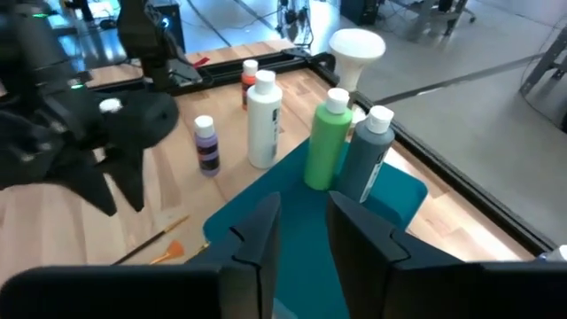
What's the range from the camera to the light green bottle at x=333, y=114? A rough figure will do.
I'd estimate 37 centimetres.
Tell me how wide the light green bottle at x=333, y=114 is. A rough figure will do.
About 4 centimetres.
